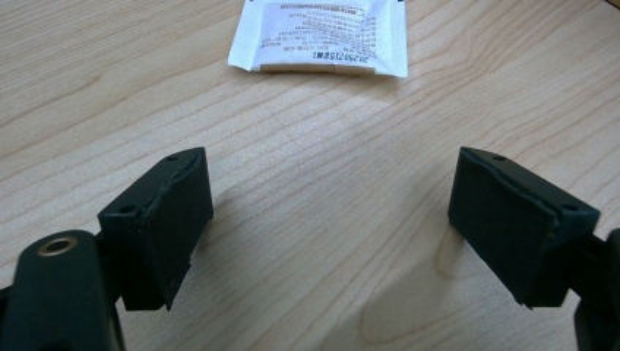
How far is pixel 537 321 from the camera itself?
8.9cm

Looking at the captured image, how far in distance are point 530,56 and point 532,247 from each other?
10.4 centimetres

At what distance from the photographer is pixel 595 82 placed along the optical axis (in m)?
0.126

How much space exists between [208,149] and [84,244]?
55mm

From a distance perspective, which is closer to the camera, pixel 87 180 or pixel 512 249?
pixel 512 249

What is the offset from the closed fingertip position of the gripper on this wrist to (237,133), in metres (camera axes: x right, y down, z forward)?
(-0.036, -0.017, 0.002)

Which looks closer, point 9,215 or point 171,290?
point 171,290

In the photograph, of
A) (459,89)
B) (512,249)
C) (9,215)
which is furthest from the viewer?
(459,89)

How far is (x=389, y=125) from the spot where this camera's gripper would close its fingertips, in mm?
28

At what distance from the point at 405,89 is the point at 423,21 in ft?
0.131

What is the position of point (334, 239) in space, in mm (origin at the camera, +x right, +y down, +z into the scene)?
(7, 20, 99)

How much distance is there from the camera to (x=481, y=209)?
7.9 centimetres

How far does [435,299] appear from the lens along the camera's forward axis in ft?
0.300

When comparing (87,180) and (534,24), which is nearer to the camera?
(87,180)

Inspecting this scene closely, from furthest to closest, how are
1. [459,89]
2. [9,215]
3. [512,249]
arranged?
[459,89] > [9,215] > [512,249]

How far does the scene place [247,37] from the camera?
5.07 inches

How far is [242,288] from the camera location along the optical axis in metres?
0.092

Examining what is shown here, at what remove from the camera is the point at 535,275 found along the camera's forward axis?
0.064 meters

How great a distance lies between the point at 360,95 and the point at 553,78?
0.260 ft

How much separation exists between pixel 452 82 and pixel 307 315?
0.101m

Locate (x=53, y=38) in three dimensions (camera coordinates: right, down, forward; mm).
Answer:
(-107, -57, 131)

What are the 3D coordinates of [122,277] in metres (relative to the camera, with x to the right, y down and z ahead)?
(-0.039, 0.021, 0.065)

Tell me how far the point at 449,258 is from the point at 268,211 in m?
0.058

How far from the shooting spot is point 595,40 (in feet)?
0.444

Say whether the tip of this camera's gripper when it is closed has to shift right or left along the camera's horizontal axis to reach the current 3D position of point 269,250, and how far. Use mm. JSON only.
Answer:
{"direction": "left", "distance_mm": 22}

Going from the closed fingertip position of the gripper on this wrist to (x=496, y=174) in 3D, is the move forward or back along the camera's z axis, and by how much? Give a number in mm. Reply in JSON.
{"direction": "back", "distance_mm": 38}

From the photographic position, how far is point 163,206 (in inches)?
2.67
